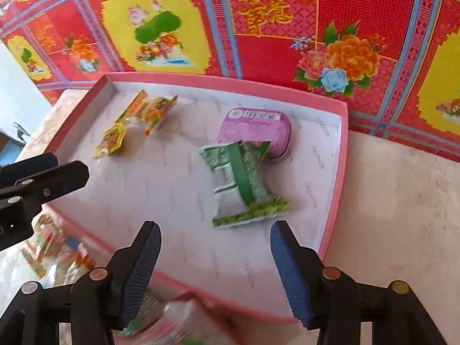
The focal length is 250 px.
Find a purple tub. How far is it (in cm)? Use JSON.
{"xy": [256, 130], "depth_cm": 19.8}
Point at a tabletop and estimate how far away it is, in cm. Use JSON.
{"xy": [416, 214], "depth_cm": 14.7}
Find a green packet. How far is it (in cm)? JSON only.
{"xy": [242, 184], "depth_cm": 15.6}
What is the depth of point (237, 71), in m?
0.211
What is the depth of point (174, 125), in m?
0.242
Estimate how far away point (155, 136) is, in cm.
23.9
